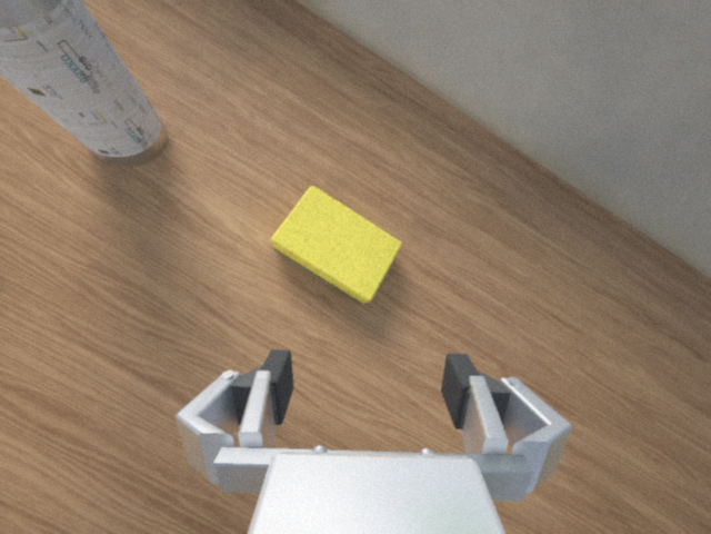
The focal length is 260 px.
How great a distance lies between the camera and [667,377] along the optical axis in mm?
319

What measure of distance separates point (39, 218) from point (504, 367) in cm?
46.5

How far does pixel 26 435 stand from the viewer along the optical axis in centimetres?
18.9

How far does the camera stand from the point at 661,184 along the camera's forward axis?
0.34m

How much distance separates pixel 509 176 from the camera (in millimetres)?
342

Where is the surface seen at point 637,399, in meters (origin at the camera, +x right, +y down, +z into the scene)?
(0.333, 0.157, 0.303)

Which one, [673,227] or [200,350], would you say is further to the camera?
[673,227]

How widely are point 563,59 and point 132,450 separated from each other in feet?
1.82

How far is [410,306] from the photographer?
0.27m

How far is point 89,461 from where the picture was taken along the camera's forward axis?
0.632 feet

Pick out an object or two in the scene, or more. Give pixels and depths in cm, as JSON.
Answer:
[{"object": "bottle", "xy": [79, 79], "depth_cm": 16.9}, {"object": "sponge", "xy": [337, 245], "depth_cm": 24.2}]

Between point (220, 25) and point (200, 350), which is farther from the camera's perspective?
point (220, 25)

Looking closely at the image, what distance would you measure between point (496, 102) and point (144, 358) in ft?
1.64

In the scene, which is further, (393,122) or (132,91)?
(393,122)

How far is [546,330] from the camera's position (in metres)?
0.30

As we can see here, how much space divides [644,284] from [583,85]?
0.890ft

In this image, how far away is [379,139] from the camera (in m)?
0.31

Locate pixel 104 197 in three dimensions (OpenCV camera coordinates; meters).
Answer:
(-0.231, -0.064, 0.236)
